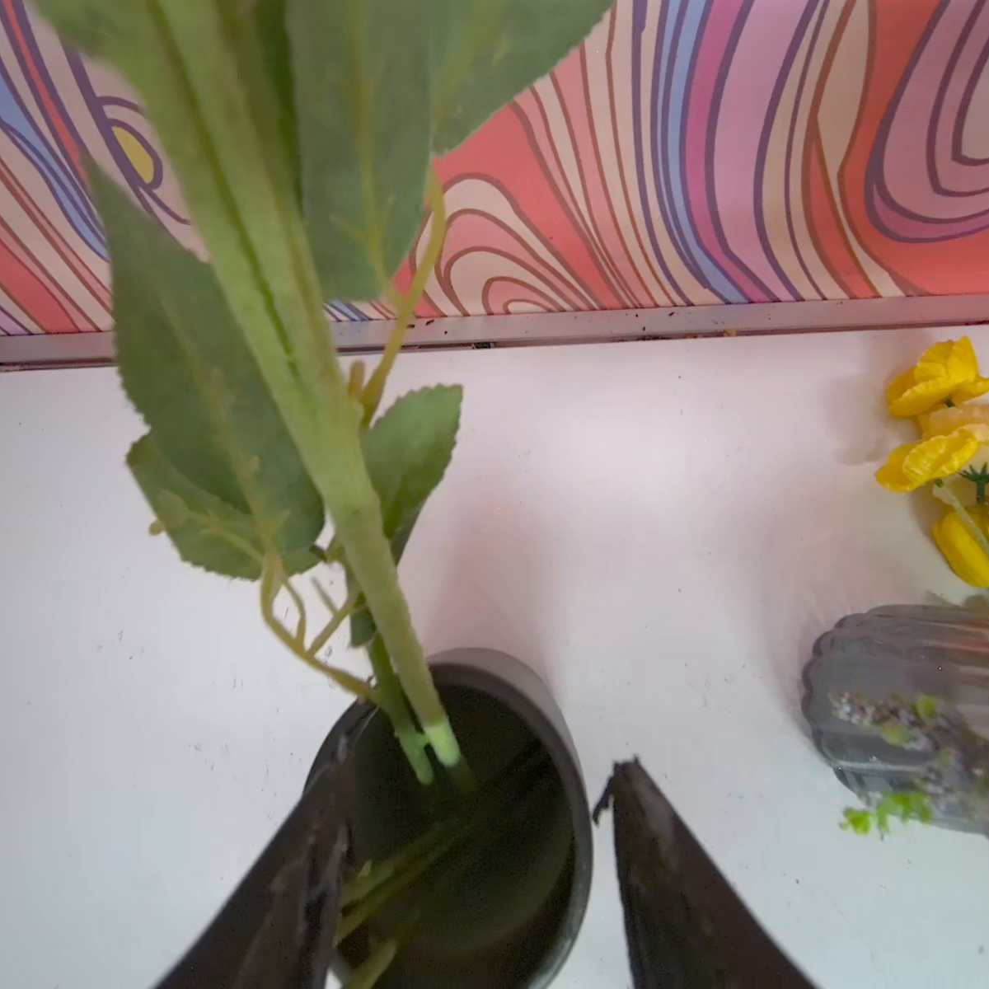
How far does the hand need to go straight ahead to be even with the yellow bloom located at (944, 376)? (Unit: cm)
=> 27.7 centimetres
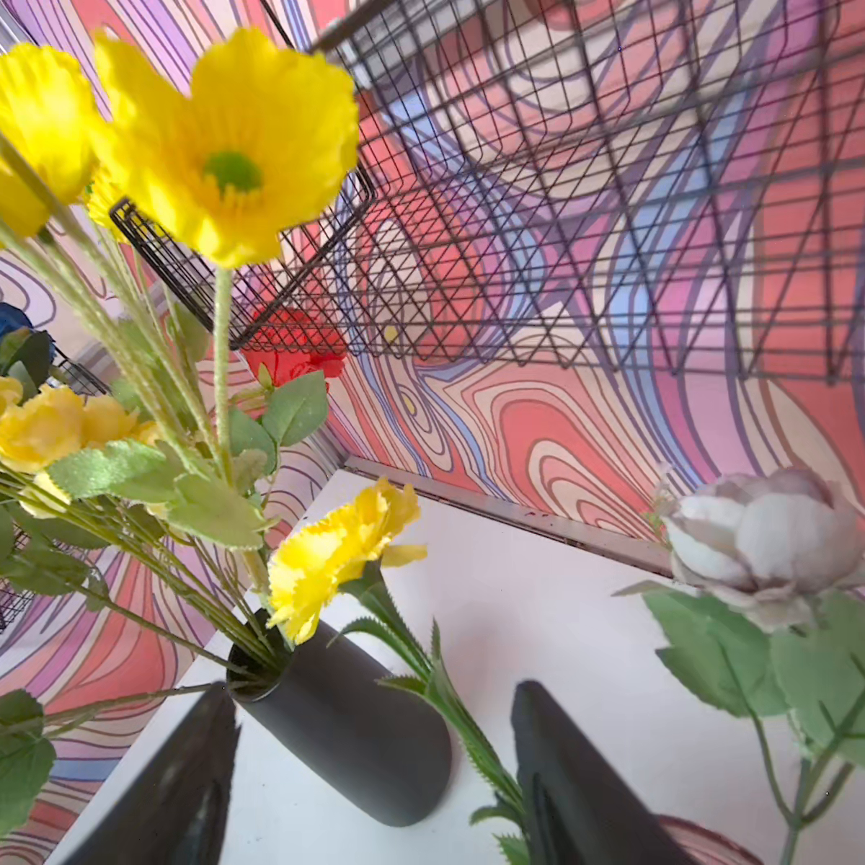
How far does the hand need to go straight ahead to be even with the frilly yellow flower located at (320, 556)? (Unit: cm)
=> 7.5 centimetres
